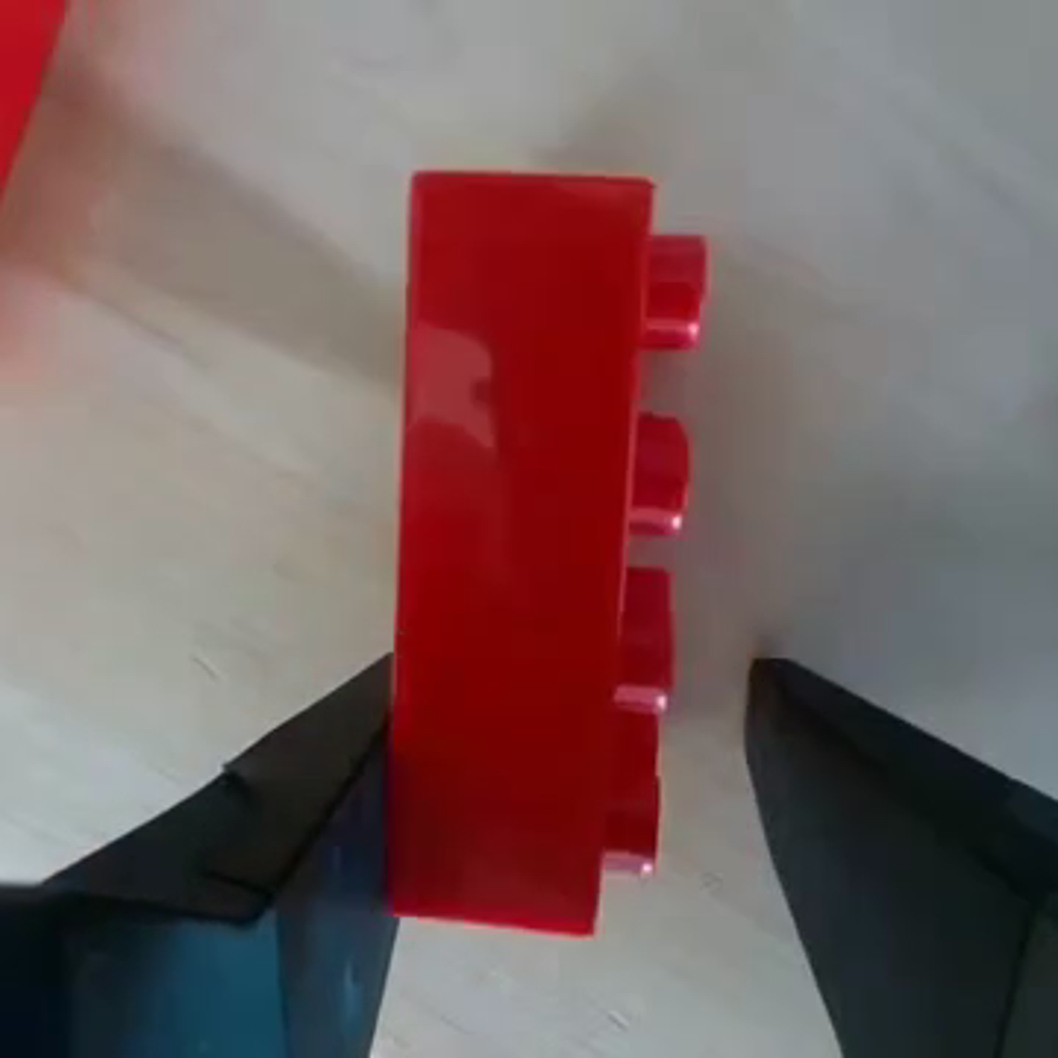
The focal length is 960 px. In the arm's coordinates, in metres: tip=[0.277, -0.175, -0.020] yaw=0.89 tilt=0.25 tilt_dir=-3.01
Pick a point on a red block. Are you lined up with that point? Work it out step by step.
Red block: pixel (518, 559)
Spot straight below the gripper: (605, 704)
Error right in the image ~ -0.005 m
Error up in the image ~ 0.022 m
Image right, in the arm's axes = (cos(yaw), sin(yaw)) = (cos(0.89), sin(0.89)) = (0.629, 0.777)
Image up, in the arm's axes = (-sin(yaw), cos(yaw)) = (-0.777, 0.629)
Move = error right * image right + error up * image up = -0.005 * (0.629, 0.777) + 0.022 * (-0.777, 0.629) = (-0.020, 0.010) m
Goal = tip + move = (0.277, -0.175) + (-0.020, 0.010) = (0.257, -0.165) m
Length of the move = sqrt((-0.020)**2 + 0.010**2) = 0.022 m
Lined up (within 0.02 m)? 0.022 >= 0.02, so no
